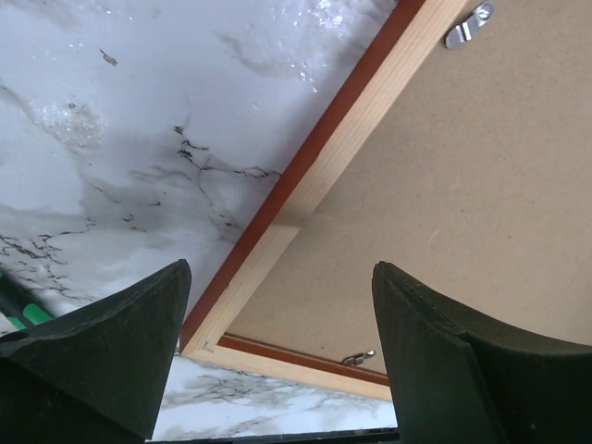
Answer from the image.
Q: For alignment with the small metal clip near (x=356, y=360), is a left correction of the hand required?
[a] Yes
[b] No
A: b
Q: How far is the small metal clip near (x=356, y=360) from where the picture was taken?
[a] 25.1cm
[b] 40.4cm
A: a
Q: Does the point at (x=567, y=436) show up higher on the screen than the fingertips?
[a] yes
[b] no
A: b
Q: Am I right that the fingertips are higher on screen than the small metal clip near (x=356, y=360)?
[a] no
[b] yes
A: b
